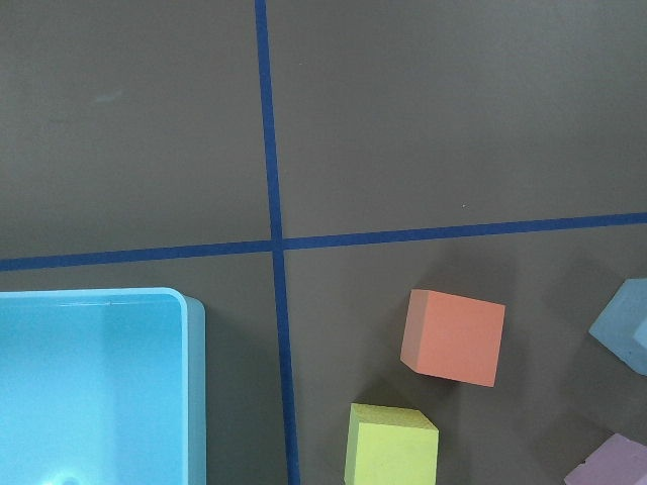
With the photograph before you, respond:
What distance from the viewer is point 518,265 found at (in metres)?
0.421

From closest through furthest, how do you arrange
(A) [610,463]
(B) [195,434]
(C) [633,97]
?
1. (B) [195,434]
2. (A) [610,463]
3. (C) [633,97]

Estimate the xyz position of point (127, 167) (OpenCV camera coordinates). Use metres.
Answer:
(-0.172, -0.068, 0.413)

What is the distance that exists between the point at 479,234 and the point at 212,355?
10.16 inches

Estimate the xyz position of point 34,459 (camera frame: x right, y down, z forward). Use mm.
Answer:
(-239, 178, 386)

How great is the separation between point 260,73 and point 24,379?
1.088 ft

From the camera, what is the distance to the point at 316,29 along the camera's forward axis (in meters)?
0.428

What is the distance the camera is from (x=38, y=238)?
1.331 ft

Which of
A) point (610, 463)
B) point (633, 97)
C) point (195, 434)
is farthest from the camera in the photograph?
point (633, 97)

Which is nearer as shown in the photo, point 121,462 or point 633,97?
point 121,462

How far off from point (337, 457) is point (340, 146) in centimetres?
27.2

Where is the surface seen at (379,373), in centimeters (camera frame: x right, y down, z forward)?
(4.9, 11.2, 40.9)

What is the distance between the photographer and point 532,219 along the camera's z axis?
42.4cm

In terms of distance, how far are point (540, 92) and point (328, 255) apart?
24.8cm

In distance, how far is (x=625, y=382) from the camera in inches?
16.43

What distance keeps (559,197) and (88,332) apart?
1.415 feet

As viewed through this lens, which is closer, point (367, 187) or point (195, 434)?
point (195, 434)

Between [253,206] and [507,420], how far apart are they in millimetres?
292

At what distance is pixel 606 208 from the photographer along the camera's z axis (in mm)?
428

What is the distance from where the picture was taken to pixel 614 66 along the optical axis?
43.8 centimetres

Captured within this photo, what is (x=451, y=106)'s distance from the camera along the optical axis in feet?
1.406

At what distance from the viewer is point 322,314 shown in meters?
0.411

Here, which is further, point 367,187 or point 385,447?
point 367,187
